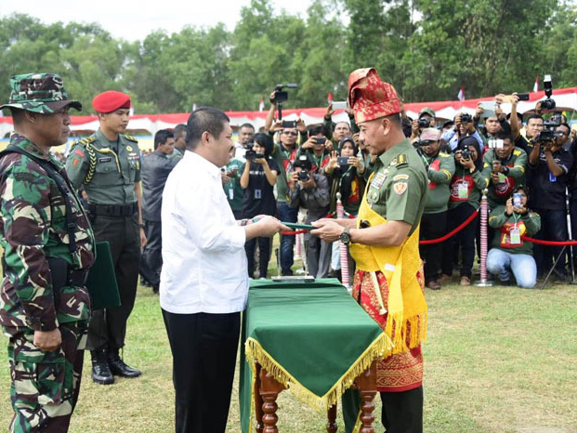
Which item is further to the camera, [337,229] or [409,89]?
[409,89]

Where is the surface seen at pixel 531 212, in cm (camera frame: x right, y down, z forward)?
(315, -5, 813)

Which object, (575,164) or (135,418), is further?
(575,164)

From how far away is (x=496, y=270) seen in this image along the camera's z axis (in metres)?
8.12

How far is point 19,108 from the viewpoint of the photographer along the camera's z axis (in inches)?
116

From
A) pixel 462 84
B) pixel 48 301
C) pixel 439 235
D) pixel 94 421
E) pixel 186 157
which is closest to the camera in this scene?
pixel 48 301

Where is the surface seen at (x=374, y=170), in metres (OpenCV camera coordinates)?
(0.47, -0.25, 3.43)

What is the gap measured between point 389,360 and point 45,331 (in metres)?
1.66

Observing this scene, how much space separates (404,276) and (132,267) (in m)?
2.60

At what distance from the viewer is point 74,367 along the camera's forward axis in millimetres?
3178

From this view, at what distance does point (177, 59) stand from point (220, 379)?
71505 millimetres

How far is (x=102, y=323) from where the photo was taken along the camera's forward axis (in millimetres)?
4918

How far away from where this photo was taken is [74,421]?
4235 millimetres

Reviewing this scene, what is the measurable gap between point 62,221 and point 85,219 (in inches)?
7.3

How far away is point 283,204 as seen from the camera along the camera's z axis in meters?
8.65

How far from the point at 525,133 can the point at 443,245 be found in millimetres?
2055

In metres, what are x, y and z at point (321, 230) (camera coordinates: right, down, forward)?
(0.18, 0.08, 3.38)

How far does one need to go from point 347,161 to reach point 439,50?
83.4 feet

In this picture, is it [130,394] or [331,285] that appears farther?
[130,394]

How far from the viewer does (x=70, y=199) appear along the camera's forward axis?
3.02 m

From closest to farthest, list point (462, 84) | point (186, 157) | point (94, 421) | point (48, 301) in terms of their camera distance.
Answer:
point (48, 301), point (186, 157), point (94, 421), point (462, 84)

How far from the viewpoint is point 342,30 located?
4221 centimetres

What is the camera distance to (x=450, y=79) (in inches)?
1175
